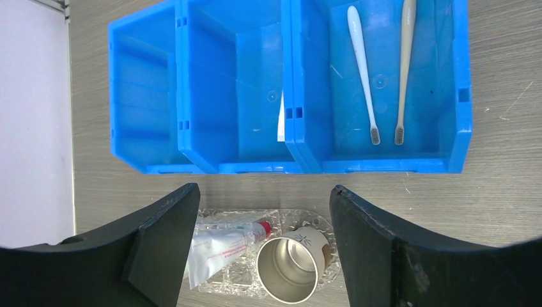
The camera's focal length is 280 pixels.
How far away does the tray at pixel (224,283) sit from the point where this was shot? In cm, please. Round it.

36

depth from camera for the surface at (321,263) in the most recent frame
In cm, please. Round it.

32

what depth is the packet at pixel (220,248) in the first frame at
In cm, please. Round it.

31

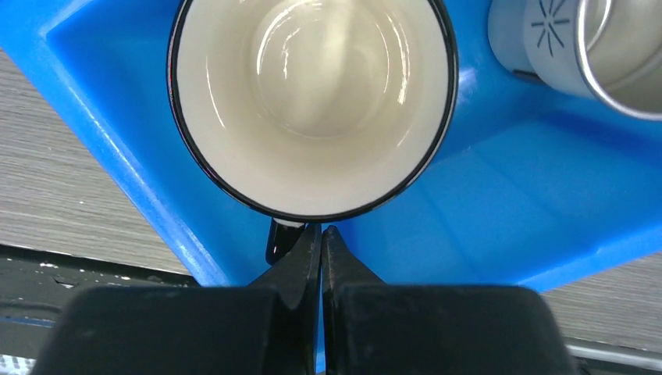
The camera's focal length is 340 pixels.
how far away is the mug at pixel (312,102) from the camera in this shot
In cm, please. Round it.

13

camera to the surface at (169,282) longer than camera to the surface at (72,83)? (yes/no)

yes

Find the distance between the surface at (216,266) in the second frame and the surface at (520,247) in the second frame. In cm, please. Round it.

13

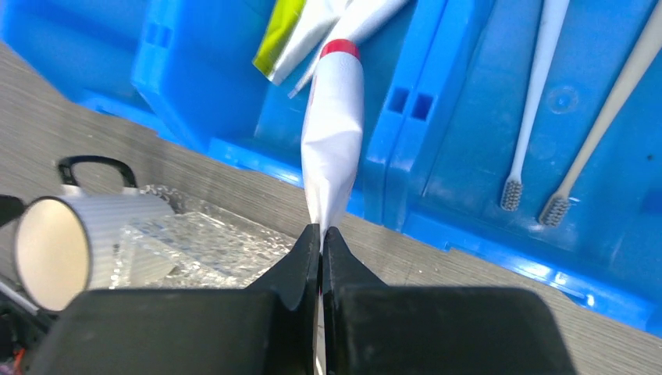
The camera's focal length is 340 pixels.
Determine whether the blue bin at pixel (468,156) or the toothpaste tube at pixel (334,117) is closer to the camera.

toothpaste tube

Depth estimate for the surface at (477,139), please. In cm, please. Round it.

24

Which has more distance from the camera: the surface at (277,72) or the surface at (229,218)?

surface at (229,218)

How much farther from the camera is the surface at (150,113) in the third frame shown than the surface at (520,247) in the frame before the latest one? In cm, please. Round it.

13

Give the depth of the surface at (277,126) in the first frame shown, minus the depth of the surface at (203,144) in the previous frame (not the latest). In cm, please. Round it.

31

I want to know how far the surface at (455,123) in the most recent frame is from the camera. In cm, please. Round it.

24

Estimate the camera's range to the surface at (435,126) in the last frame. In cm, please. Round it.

17

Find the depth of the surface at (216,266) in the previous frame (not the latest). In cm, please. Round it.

13

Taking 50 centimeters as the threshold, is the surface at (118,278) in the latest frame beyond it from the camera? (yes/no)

no

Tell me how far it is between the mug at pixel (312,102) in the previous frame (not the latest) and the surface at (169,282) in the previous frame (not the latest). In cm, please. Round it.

20

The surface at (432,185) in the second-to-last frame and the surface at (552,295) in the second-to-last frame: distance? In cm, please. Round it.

15

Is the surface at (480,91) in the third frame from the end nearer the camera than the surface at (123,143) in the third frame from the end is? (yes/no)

yes

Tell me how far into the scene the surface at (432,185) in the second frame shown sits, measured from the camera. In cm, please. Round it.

19

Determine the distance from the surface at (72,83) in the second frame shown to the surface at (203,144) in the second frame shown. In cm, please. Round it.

5

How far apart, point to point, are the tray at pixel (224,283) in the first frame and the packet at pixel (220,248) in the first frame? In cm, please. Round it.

8

